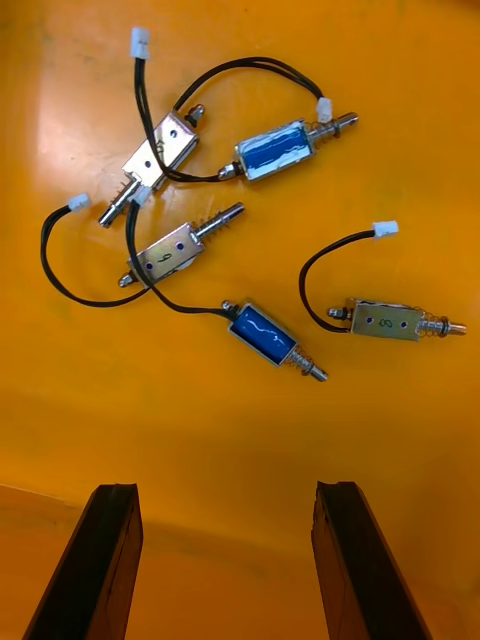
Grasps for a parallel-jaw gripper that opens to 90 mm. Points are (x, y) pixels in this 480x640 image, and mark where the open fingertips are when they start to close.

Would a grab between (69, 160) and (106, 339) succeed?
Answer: Yes

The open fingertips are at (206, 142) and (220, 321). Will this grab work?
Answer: No

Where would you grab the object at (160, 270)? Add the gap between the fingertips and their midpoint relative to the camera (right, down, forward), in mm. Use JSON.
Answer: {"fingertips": [[37, 259], [225, 260]], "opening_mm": 81, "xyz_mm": [-42, -22, 168]}

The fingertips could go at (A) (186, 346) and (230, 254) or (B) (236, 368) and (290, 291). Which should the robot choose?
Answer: B

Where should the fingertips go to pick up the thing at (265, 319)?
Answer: [[246, 370], [299, 306]]

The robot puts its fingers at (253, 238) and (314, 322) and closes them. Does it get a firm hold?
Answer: No

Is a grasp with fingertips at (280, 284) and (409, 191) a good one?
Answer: Yes

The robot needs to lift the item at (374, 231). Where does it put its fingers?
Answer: [[316, 210], [355, 268]]

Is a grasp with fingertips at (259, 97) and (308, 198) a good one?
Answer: Yes

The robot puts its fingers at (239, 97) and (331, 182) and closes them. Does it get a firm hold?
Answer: Yes

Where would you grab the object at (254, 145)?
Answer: [[264, 104], [307, 190]]

